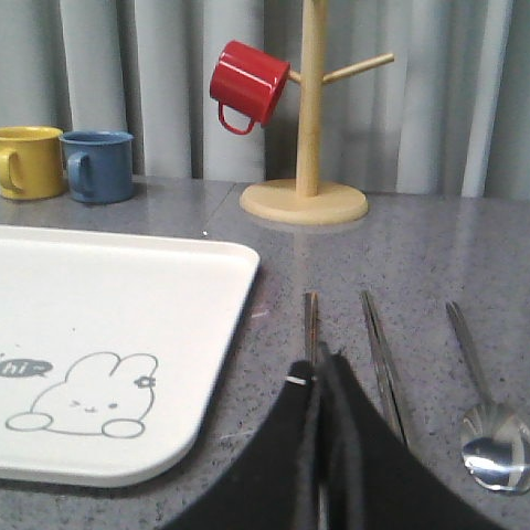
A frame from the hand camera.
The separation between the fingertips and the spoon @ (499, 453) measures 18.5 cm.
